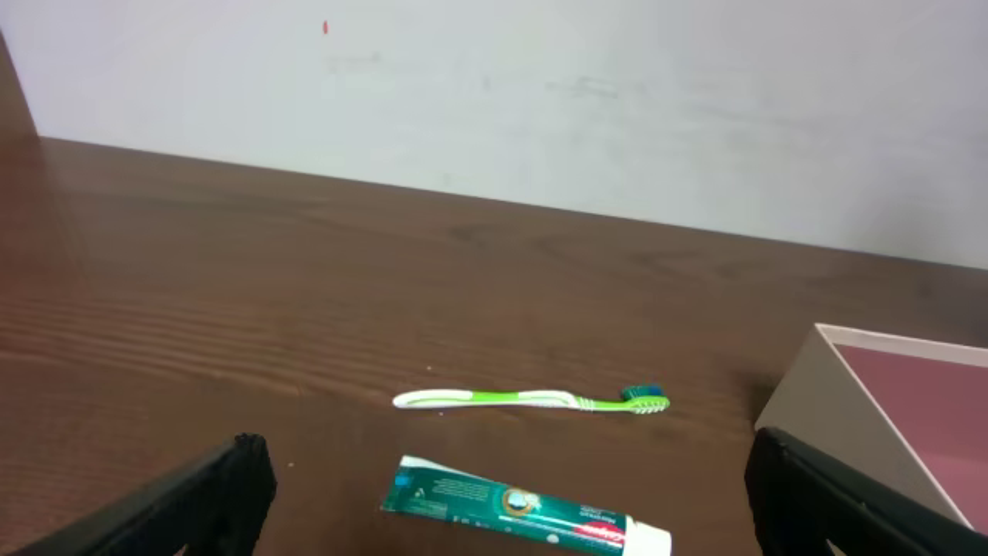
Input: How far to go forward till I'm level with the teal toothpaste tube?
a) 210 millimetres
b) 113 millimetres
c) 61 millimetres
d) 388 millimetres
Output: b
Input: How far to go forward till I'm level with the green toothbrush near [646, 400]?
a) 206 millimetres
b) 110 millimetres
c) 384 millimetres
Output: a
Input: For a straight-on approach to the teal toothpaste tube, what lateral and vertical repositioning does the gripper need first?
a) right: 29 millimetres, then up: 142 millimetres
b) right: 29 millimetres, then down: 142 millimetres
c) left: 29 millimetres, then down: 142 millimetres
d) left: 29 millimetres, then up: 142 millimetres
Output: c
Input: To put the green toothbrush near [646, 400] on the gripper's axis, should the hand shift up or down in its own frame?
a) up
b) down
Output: b
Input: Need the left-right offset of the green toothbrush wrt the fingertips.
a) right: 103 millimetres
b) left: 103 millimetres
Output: a
